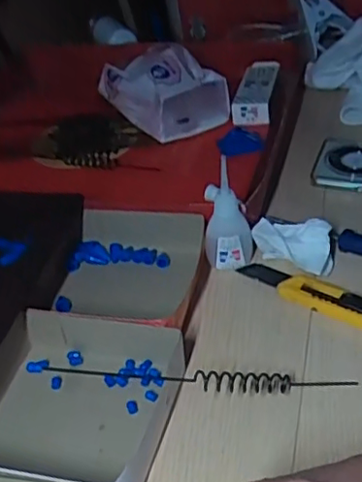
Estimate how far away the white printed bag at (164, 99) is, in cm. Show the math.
Endpoints: (98, 91), (229, 92)
Physical size ≈ 13.7 cm
Size in the image = sqrt((229 - 98)^2 + (92 - 91)^2) = 131 px
Focal length ≈ 610 px
Depth = focal length * physical size / size in the image = 610 * 13.7 / 131 = 63.8 cm
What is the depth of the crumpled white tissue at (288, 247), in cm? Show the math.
Endpoints: (252, 237), (330, 237)
Physical size ≈ 5.9 cm
Size in the image = 330 - 252 = 78 px
Depth = focal length * physical size / size in the image = 610 * 5.9 / 78 = 46.1 cm
